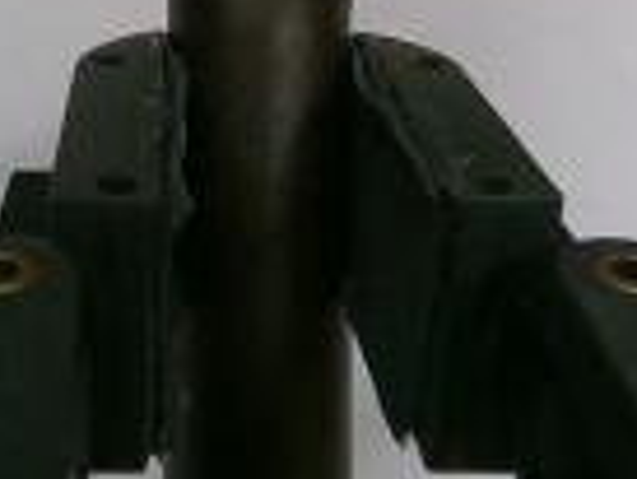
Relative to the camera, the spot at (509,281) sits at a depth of 3.2 inches.
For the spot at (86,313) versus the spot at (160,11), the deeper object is the spot at (160,11).
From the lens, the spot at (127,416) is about 3.1 inches away.
